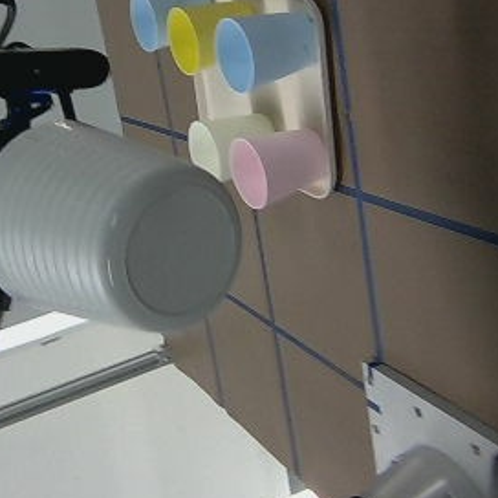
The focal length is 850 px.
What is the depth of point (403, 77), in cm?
73.7
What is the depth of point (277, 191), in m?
0.86
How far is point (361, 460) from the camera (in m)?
1.00
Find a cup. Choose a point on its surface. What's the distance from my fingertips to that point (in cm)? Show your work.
Where the fingertips would meet: at (223, 478), depth ≈ 16.0 cm
Cup: at (260, 48), depth ≈ 80.3 cm
Ahead = object depth - fingertip depth = 80.3 - 16.0 = 64.3 cm
Right of the fingertips ≈ 8.2 cm
Down from the fingertips ≈ -17.4 cm
Straight-line distance = √(ahead² + right² + down²) = √(64.3² + 8.2² + (-17.4)²) = 67.1 cm
